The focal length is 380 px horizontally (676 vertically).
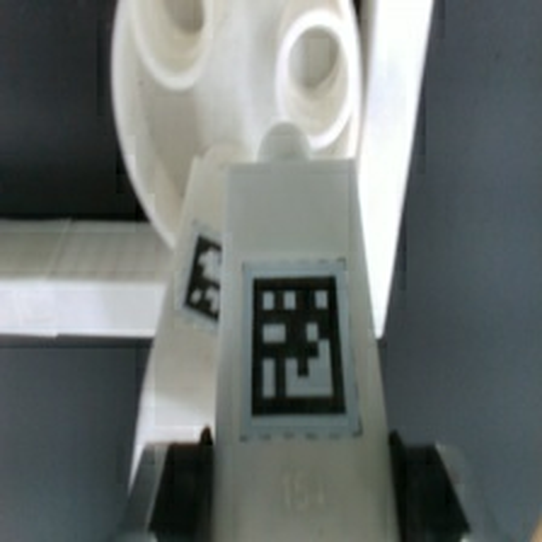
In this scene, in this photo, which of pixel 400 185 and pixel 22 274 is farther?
pixel 22 274

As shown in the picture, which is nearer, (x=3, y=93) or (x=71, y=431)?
(x=3, y=93)

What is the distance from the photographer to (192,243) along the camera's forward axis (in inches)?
5.86

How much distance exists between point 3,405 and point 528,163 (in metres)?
0.337

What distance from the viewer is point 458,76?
0.593ft

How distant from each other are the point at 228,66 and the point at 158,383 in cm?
8.7

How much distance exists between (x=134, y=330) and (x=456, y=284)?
18.1 cm

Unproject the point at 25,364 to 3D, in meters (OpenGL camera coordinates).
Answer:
(-0.164, -0.036, -0.252)

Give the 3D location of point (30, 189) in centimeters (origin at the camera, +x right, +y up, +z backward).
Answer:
(-13.2, 2.3, -20.6)

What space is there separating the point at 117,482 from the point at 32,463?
0.063m

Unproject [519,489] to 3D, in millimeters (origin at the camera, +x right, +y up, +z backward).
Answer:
(187, -96, -292)

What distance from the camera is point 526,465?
0.282 metres

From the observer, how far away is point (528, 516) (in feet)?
0.999

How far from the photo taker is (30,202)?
8.23 inches

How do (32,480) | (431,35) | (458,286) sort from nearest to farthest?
1. (431,35)
2. (458,286)
3. (32,480)

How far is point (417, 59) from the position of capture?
0.484 feet

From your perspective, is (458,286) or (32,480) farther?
(32,480)

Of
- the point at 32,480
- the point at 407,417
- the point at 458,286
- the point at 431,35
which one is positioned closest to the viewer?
the point at 431,35

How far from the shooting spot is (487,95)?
184mm

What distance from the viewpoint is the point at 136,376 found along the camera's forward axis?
0.255m

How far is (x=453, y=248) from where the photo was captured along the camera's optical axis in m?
0.215

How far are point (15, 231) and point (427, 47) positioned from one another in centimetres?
21.9

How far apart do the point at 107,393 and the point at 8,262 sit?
84mm
